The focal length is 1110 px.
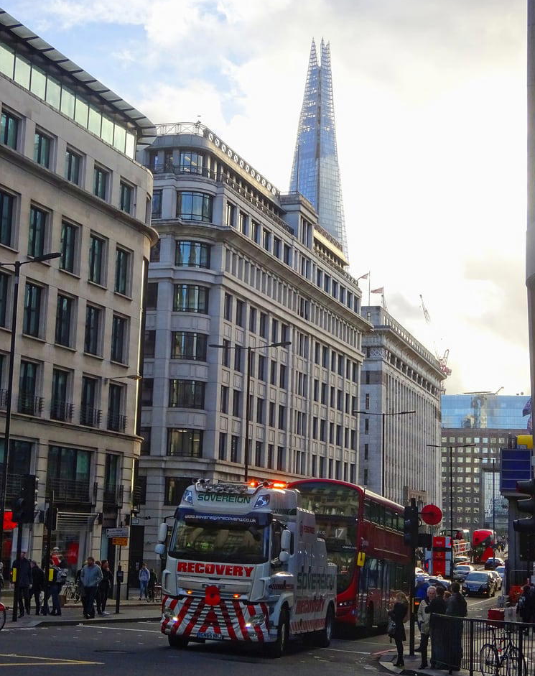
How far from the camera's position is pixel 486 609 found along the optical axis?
53563mm

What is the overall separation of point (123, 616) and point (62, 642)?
1205 cm

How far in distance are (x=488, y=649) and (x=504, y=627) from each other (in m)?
0.72

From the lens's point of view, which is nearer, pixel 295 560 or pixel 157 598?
pixel 295 560

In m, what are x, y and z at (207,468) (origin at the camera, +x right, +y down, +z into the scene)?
(-3.79, 8.30, 70.79)

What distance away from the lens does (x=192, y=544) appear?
22518 millimetres

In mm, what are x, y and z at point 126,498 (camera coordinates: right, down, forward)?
(-6745, 7708, 53380)

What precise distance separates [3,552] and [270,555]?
79.8 ft

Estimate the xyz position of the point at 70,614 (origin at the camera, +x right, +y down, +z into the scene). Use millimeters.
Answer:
(-5986, 8380, 33753)

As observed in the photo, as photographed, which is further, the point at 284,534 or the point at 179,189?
the point at 179,189

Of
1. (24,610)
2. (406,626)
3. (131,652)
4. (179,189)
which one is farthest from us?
(179,189)

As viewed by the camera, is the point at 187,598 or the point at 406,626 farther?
the point at 406,626

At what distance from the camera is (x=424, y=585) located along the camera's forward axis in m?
34.2

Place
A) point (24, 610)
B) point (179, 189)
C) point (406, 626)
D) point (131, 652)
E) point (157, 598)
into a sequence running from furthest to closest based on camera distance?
point (179, 189) > point (157, 598) > point (406, 626) > point (24, 610) > point (131, 652)

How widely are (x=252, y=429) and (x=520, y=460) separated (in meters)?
31.4

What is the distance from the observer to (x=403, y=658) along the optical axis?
80.9ft

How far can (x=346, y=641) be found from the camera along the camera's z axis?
1265 inches

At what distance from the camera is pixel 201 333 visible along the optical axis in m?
72.4

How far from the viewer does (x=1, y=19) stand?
44624 mm

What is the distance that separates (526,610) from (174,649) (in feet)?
60.2

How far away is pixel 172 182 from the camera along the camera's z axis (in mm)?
73213

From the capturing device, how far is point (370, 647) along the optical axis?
98.5 feet

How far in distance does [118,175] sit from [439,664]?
36.3 metres
